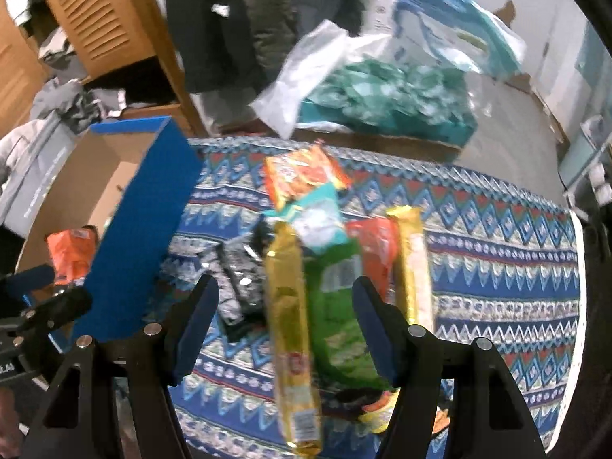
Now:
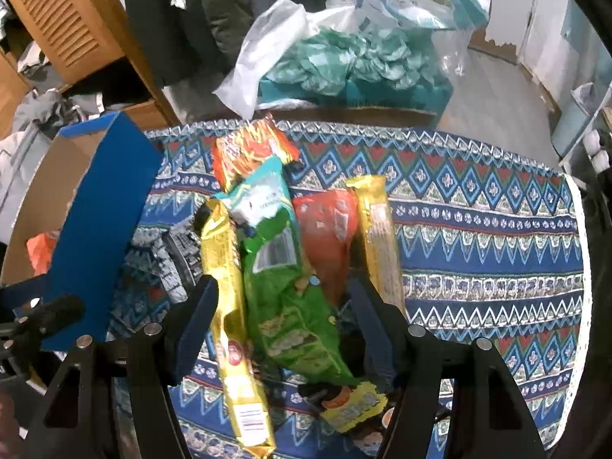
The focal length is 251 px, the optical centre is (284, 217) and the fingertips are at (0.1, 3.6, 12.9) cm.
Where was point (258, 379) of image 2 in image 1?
[316, 387]
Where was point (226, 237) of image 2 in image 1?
[294, 258]
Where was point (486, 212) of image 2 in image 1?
[501, 244]
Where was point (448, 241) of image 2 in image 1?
[468, 268]
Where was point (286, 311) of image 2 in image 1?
[348, 326]
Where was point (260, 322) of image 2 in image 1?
[326, 335]
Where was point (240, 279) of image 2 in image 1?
[306, 296]
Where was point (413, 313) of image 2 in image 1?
[437, 329]
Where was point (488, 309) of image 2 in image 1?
[498, 328]
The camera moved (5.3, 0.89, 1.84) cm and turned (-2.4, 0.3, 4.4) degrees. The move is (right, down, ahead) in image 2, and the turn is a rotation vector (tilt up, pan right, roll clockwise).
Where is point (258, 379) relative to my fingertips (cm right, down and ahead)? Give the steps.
Same point in image 1: (316, 387)
Lens distortion: too large to triangulate
Depth ≈ 15.6 cm
Right of the camera ≈ -1.9 cm
Down from the camera ≈ 11.9 cm
From the fingertips = (right, down, depth) - fingertips = (-1.9, 11.9, 15.6) - (0.1, 3.6, 12.9) = (-2.0, 8.3, 2.7) cm
Would the fingertips close on that exact spot? no
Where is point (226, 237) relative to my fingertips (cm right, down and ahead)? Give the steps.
Same point in image 1: (294, 258)
Lens distortion: small
With the camera's turn undone = (294, 258) rotated by (2.4, -0.3, -4.4) degrees = (295, 246)
Disparity in x = 295 - 226 = 69 px
Pixels from centre = 295 - 284 = 11 px
Depth = (focal length · move right - pixels from centre · move ahead) / disparity = (251 · 5.3 - 11 · 1.84) / 69 = (1330.3 - 20.24) / 69 = 1310.06 / 69 = 19.0 cm
Right of the camera = (x - centre x) · depth / focal length = (226 - 284) · 19.0 / 251 = -4.4 cm
Down from the camera = (y - centre y) · depth / focal length = (237 - 217) · 19.0 / 251 = 1.5 cm
From the fingertips = (right, down, depth) - fingertips = (-4.4, 1.5, 19.0) - (0.1, 3.6, 12.9) = (-4.5, -2.1, 6.1) cm
Would the fingertips close on that exact spot? no
